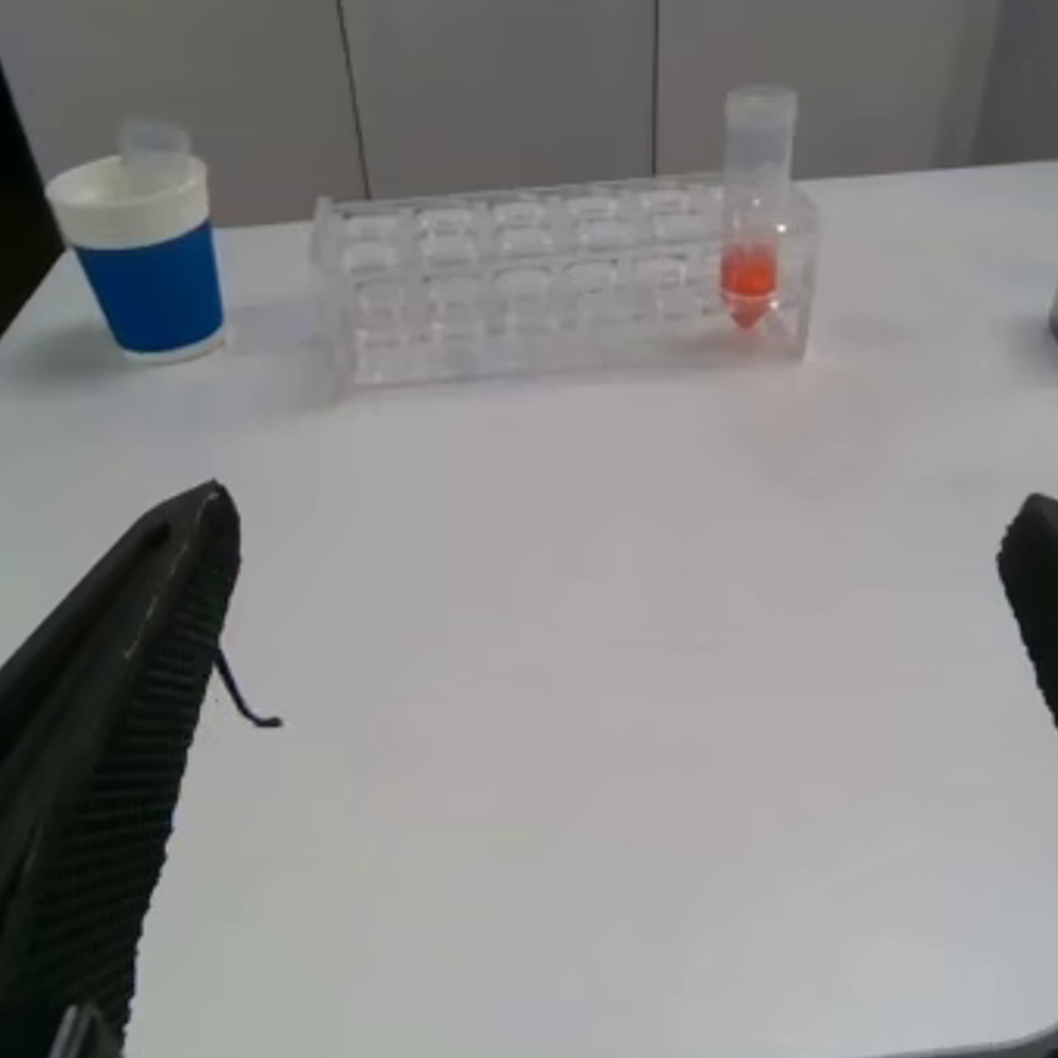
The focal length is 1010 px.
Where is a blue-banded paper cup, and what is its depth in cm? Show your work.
Pixel: (129, 223)
Edges: (124, 164), (149, 359)
Size in the image = √((149 − 124)² + (359 − 164)²) = 197 px
Physical size ≈ 10.2 cm
Distance from the camera = focal length × physical size ÷ size in the image = 1010 × 10.2 ÷ 197 = 52.3 cm
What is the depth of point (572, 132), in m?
1.372
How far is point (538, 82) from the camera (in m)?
1.320
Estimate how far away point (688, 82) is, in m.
1.317
